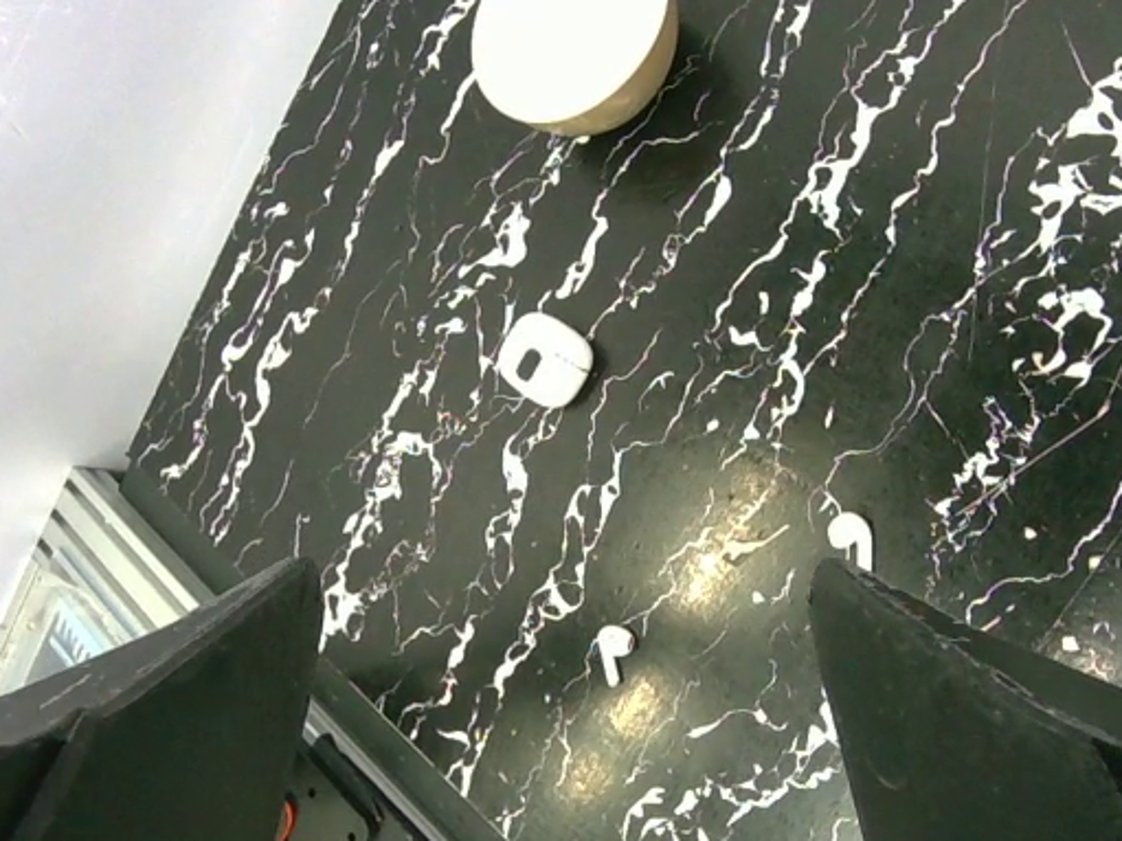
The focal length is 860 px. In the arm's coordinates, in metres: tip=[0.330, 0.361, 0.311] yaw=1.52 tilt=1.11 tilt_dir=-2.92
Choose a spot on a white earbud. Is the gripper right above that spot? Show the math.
White earbud: pixel (615, 640)
Where the gripper would land: (871, 587)
Offset right in the picture ≈ -0.132 m
Offset up in the picture ≈ -0.025 m
Picture right, in the arm's axes = (cos(yaw), sin(yaw)) = (cos(1.52), sin(1.52)) = (0.051, 0.999)
Picture up, in the arm's axes = (-sin(yaw), cos(yaw)) = (-0.999, 0.051)
Move = offset right * picture right + offset up * picture up = -0.132 * (0.051, 0.999) + (-0.025) * (-0.999, 0.051) = (0.018, -0.133) m
Target = tip + move = (0.330, 0.361) + (0.018, -0.133) = (0.348, 0.228) m
Length of the move = sqrt(0.018^2 + (-0.133)^2) = 0.134 m
Lined up (within 0.02 m)? 0.134 >= 0.02, so no
